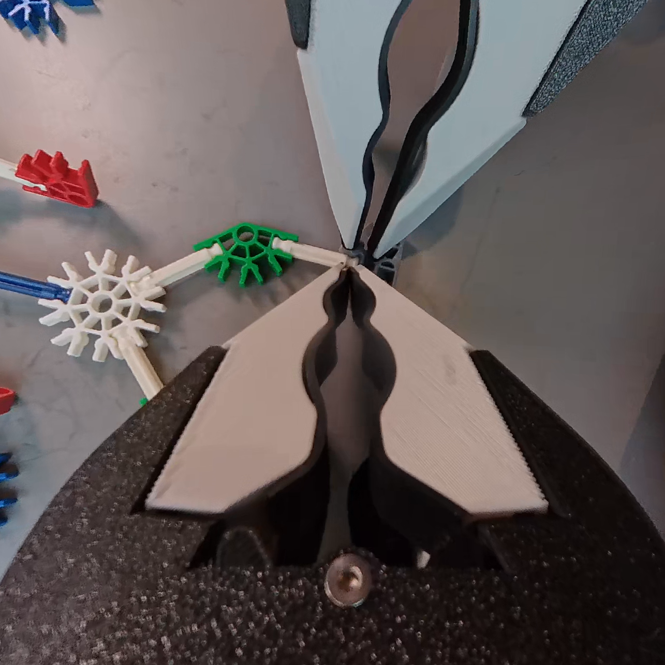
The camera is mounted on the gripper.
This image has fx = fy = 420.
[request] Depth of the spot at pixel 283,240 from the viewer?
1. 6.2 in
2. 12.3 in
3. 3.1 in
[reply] 1
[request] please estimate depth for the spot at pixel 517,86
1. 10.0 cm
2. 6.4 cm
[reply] 1
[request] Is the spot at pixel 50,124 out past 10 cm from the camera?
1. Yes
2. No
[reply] 1
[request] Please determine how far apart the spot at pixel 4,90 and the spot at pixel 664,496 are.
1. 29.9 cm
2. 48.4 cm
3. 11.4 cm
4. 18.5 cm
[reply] 1
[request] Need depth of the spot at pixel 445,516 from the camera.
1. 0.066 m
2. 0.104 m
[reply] 1
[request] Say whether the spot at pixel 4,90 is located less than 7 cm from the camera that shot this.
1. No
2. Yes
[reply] 1
